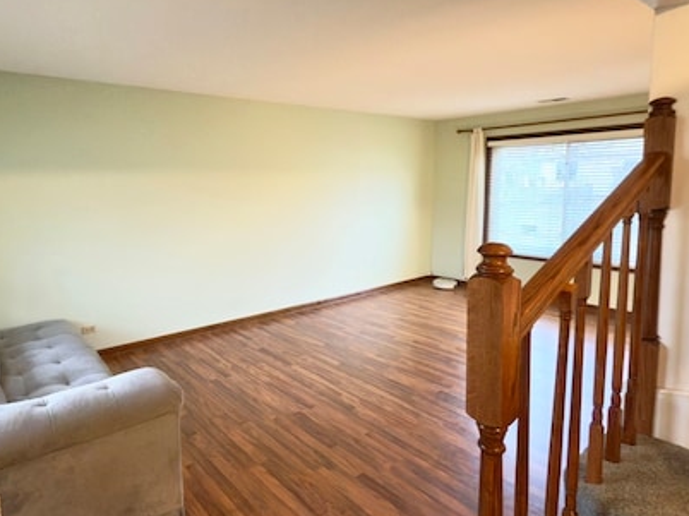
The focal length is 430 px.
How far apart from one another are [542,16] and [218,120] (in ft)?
8.65

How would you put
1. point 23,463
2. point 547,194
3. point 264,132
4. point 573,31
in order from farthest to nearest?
point 547,194, point 264,132, point 573,31, point 23,463

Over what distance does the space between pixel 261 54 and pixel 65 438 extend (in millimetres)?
2254

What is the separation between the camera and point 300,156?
458 centimetres

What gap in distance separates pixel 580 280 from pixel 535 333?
146 inches

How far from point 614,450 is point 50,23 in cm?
283

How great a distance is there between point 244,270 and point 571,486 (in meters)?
3.38

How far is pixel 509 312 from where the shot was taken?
0.90 metres

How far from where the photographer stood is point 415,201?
241 inches

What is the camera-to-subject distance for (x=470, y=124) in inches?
229

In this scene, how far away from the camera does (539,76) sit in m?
3.57

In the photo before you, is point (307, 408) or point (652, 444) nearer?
point (652, 444)

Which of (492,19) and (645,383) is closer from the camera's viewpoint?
(645,383)

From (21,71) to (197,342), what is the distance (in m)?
2.57

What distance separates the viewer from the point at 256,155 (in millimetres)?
4157

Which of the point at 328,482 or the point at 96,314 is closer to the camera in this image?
the point at 328,482

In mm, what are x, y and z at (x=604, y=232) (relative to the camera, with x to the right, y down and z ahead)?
(628, -74, 1231)

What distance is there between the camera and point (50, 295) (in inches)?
117

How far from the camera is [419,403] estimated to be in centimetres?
300

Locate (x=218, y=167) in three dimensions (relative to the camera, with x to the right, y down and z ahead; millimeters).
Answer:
(-1215, -864, 3859)

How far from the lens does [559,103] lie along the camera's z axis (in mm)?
5002

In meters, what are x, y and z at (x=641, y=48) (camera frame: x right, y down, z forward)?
(1.75, -1.29, 2.94)

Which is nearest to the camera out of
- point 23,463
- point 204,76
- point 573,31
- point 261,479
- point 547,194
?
point 23,463
